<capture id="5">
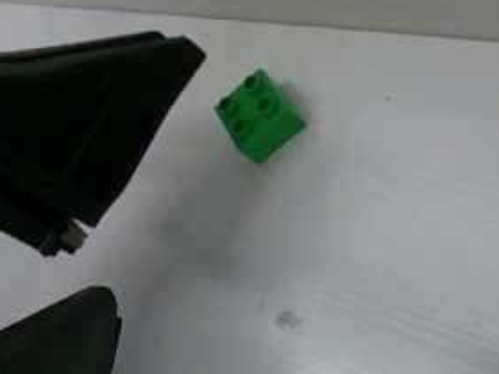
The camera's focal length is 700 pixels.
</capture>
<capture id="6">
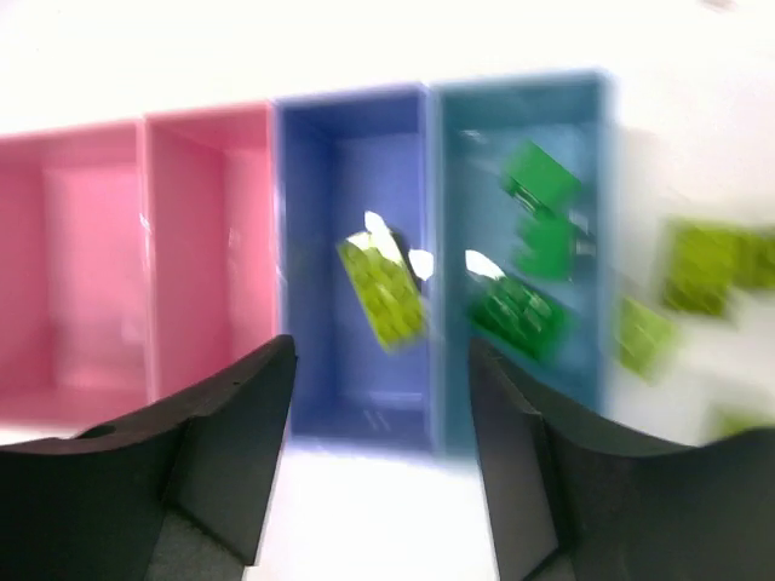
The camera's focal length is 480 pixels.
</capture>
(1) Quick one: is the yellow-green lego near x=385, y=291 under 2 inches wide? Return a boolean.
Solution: True
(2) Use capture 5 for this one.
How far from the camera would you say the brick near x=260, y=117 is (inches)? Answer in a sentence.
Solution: The camera is separated from the brick near x=260, y=117 by 13.3 inches.
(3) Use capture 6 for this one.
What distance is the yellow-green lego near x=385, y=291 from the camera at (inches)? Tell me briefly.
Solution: The depth of the yellow-green lego near x=385, y=291 is 10.4 inches.
